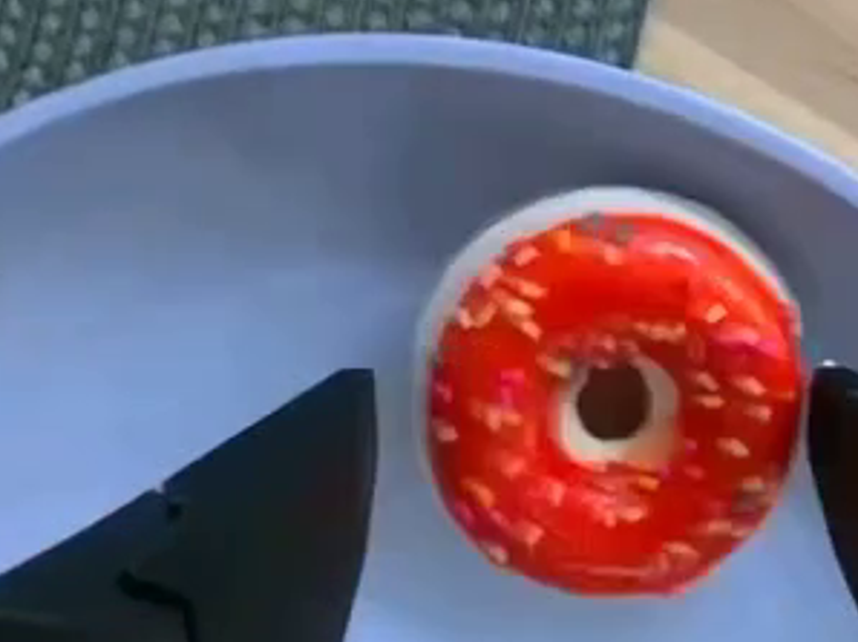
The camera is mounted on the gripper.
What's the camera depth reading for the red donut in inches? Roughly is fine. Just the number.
4
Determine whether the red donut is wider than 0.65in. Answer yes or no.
Yes.
